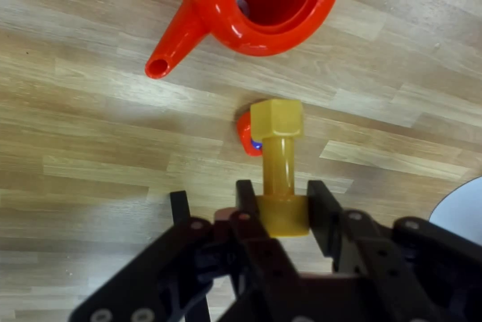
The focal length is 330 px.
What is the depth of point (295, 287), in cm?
8.2
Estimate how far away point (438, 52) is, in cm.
33.9
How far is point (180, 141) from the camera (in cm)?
34.8
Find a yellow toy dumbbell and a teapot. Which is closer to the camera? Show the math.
Yellow toy dumbbell: pixel (278, 166), depth ≈ 16.1 cm
Teapot: pixel (245, 38), depth ≈ 21.1 cm
Depths: 16.1 < 21.1
Answer: yellow toy dumbbell
